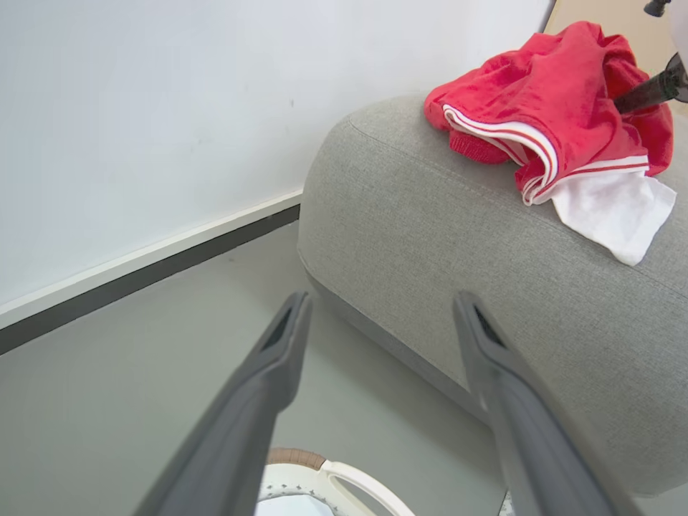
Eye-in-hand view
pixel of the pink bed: no pink bed in view
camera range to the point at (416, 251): 0.38 metres
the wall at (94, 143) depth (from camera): 0.44 metres
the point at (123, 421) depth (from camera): 0.43 metres
